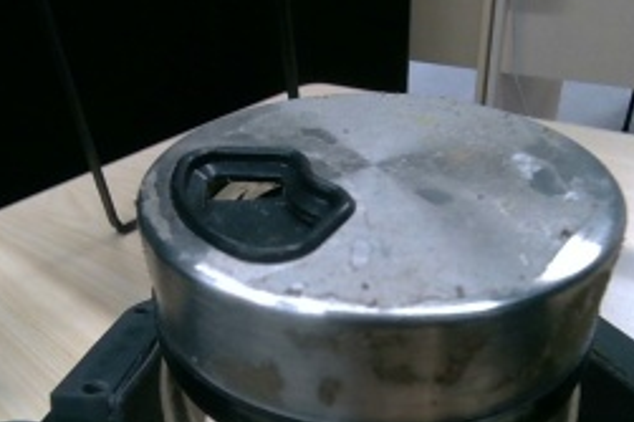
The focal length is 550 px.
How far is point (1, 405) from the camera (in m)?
0.268
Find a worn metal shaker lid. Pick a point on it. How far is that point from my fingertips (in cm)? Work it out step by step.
Where the fingertips would meet: at (348, 325), depth ≈ 11.2 cm
Worn metal shaker lid: at (382, 231), depth ≈ 6.0 cm
Forward = object depth − fingertip depth = 6.0 − 11.2 = -5.2 cm
Right of the fingertips ≈ 0.0 cm
Down from the fingertips ≈ -1.3 cm
Total distance = √(forward² + right² + down²) = √((-5.2)² + 0.0² + (-1.3)²) = 5.4 cm
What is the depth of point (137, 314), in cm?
8.9
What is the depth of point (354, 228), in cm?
6.1
